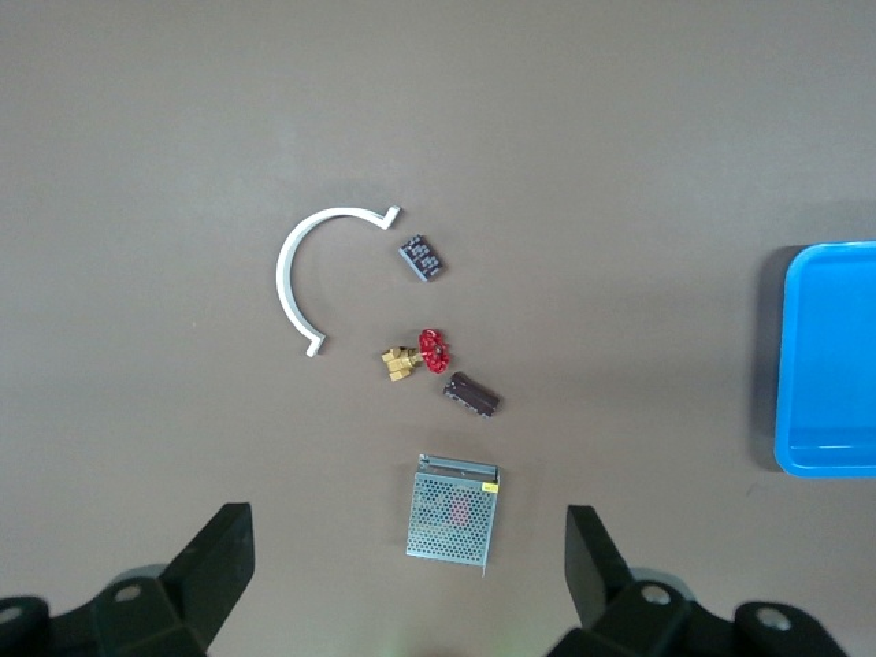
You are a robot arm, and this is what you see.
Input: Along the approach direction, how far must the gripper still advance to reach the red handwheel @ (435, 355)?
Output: around 16.8 inches
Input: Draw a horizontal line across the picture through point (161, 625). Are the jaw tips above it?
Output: yes
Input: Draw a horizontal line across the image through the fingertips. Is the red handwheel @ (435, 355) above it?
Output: yes
